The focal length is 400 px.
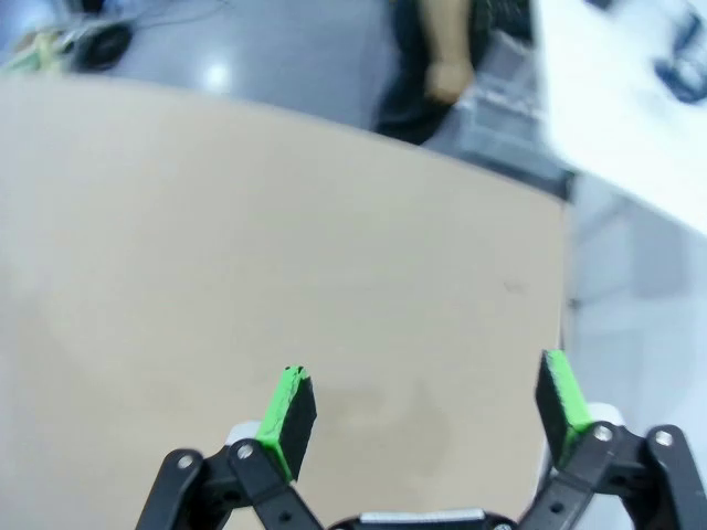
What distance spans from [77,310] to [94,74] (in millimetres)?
2082

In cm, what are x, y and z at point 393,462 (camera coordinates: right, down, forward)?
(4.3, 17.4, 35.1)

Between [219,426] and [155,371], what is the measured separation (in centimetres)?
8.3

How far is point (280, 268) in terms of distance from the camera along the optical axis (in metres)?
0.411

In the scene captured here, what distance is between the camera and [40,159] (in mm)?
427

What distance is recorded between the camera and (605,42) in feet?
2.075

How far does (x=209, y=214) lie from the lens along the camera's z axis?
1.395 feet

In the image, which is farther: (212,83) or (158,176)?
(212,83)

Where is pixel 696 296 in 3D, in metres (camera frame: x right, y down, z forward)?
(0.960, 0.054, 0.810)

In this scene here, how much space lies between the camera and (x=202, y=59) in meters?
1.844

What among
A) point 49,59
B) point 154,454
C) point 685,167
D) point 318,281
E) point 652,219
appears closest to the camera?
point 154,454

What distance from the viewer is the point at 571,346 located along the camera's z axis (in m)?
1.471

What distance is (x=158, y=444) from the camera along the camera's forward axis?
12.82 inches

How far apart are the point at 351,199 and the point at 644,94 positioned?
2.154ft

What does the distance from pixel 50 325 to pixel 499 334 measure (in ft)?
1.605

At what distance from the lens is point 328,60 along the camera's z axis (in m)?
1.926

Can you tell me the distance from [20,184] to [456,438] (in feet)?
2.038

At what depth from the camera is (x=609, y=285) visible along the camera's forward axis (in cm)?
132.0

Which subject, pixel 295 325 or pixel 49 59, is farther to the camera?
pixel 49 59

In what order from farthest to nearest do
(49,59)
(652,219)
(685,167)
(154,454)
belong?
1. (49,59)
2. (652,219)
3. (685,167)
4. (154,454)

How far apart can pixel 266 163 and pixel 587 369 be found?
4.561 ft

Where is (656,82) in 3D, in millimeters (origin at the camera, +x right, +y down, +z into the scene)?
(684, -431, 625)

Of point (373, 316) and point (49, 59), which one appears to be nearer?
point (373, 316)
